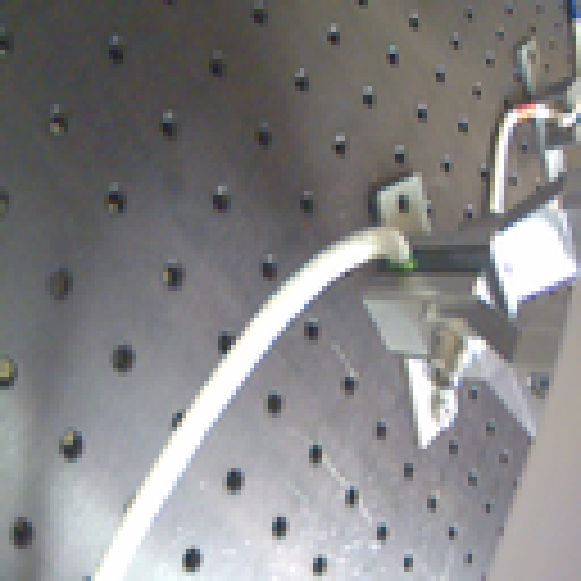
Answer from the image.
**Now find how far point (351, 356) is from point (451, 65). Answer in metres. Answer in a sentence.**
Going straight from point (451, 65) to point (351, 356) covers 0.131 metres.

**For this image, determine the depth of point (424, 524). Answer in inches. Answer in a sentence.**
Relative to the camera, point (424, 524) sits at a depth of 8.4 inches.

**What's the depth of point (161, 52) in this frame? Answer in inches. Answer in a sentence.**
Along the camera's viewing axis, point (161, 52) is 5.6 inches out.

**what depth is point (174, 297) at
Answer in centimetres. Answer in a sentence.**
Point (174, 297) appears at a camera distance of 14.5 centimetres.

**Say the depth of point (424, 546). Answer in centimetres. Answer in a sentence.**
Seen from the camera, point (424, 546) lies at a depth of 21.4 centimetres.

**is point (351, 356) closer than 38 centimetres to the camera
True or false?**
True

